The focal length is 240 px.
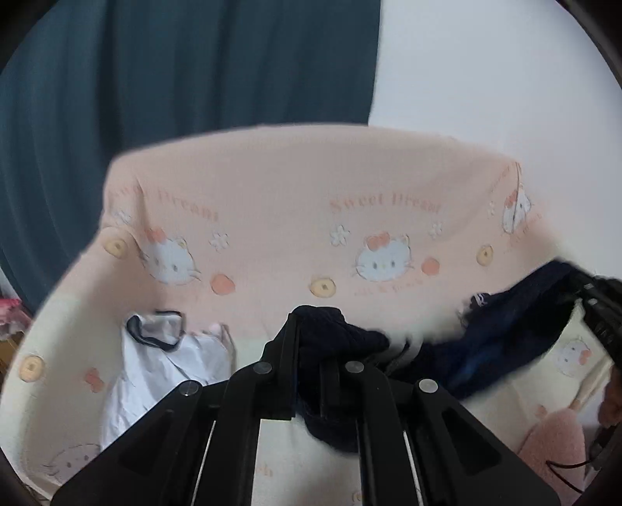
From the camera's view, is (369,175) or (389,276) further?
(389,276)

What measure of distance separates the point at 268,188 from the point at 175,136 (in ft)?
0.914

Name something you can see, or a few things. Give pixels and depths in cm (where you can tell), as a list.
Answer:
- bed (271, 187): 51.7 cm
- white garment (163, 362): 38.3 cm
- dark navy knit garment (485, 346)

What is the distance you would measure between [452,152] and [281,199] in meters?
0.497

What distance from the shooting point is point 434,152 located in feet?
1.738

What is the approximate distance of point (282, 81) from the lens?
0.447m

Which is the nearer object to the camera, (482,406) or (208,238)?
(482,406)

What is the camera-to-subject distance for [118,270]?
0.422m

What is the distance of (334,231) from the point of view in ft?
1.946

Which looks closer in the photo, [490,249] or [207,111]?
[207,111]

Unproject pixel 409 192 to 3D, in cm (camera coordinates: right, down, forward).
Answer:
(26.7, -17.8, 56.8)

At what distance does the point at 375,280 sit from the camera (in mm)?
663

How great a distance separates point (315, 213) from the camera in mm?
563

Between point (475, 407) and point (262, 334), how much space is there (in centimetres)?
49.8

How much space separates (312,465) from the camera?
282mm

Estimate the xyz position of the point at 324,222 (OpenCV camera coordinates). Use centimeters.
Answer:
(4.2, -9.1, 57.8)

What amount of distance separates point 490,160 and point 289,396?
0.864 m

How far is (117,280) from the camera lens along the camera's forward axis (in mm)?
413
